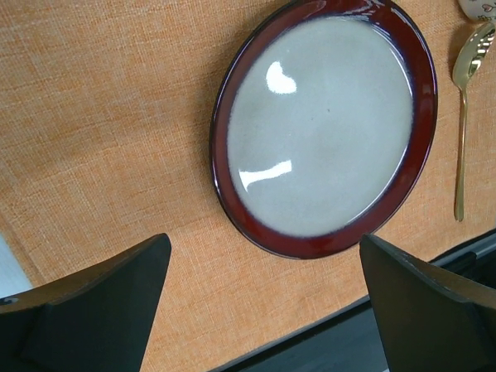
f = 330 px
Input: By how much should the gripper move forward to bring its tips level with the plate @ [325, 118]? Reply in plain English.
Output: Approximately 125 mm.
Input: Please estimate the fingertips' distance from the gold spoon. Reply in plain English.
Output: I'd put it at 267 mm.
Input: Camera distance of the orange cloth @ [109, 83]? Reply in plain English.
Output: Estimated at 187 mm.
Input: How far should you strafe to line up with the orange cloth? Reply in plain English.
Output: Maybe 90 mm left.
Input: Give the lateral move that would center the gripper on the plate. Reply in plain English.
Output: Roughly 45 mm right for the plate.
